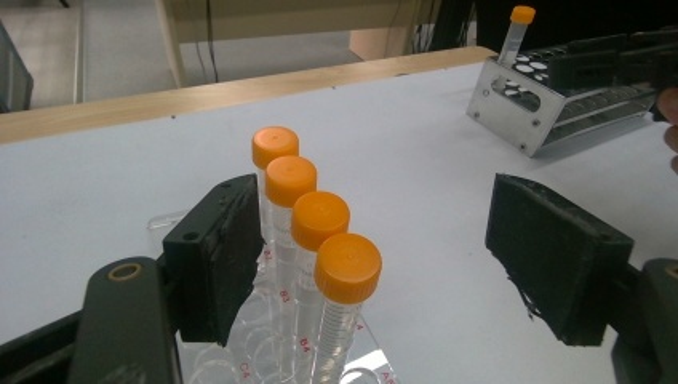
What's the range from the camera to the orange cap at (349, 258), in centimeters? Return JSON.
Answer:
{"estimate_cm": 10.9}
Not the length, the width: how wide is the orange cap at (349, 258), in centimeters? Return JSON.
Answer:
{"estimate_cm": 2.0}
